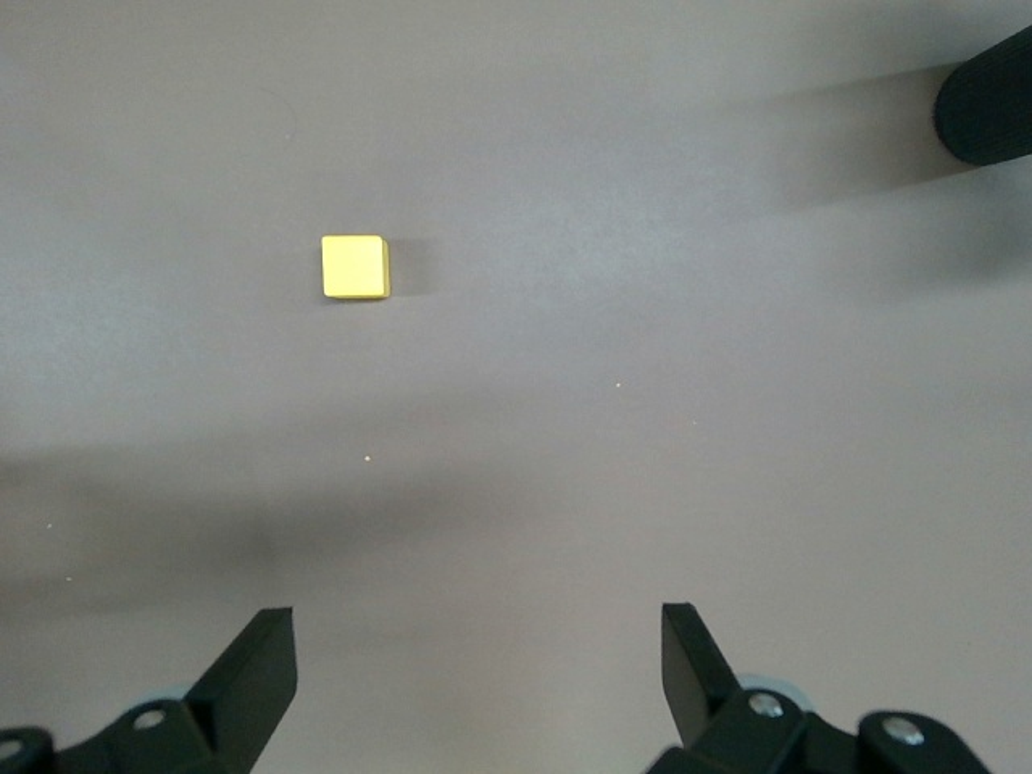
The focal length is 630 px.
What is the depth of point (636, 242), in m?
0.572
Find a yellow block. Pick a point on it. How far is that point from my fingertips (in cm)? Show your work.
Where the fingertips would meet: pixel (479, 616), depth ~ 16.4 cm
Yellow block: pixel (357, 262), depth ~ 51.9 cm
Ahead = object depth - fingertip depth = 51.9 - 16.4 = 35.5 cm
Right of the fingertips ~ -12.5 cm
Down from the fingertips ~ -16.6 cm
Total distance = sqrt(ahead**2 + right**2 + down**2) = sqrt(35.5**2 + (-12.5)**2 + (-16.6)**2) = 41.1 cm
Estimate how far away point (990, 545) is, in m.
0.614
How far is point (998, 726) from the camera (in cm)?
63.8
